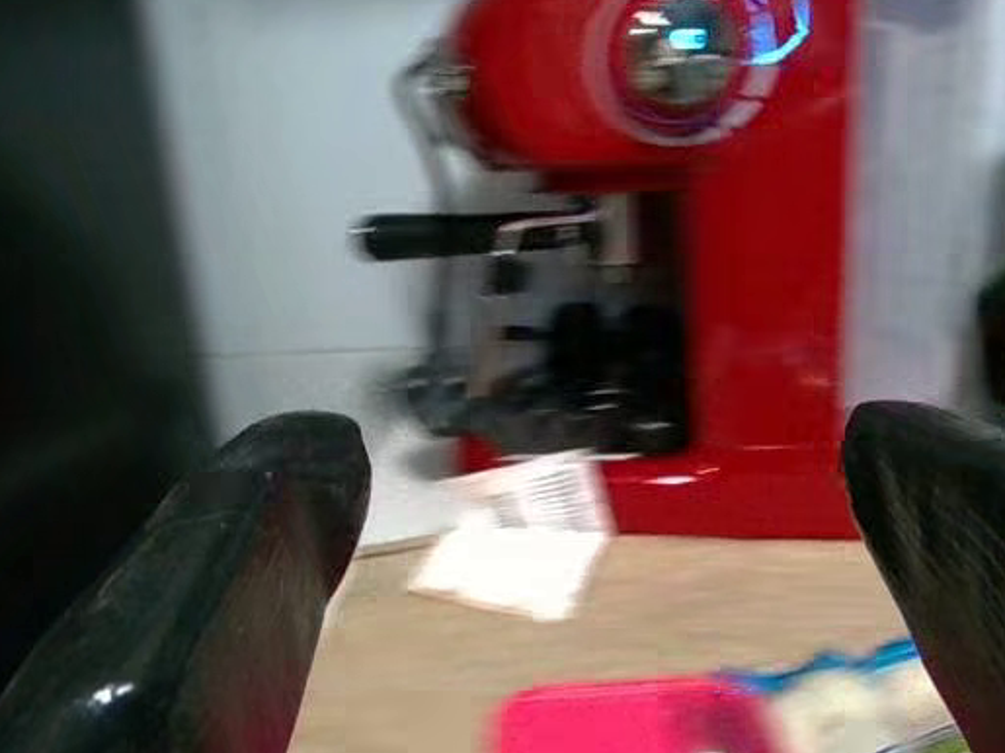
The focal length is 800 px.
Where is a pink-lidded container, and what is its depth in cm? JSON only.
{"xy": [652, 746], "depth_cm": 17.5}
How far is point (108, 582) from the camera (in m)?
0.062
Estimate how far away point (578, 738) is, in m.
0.177
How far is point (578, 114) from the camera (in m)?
0.340
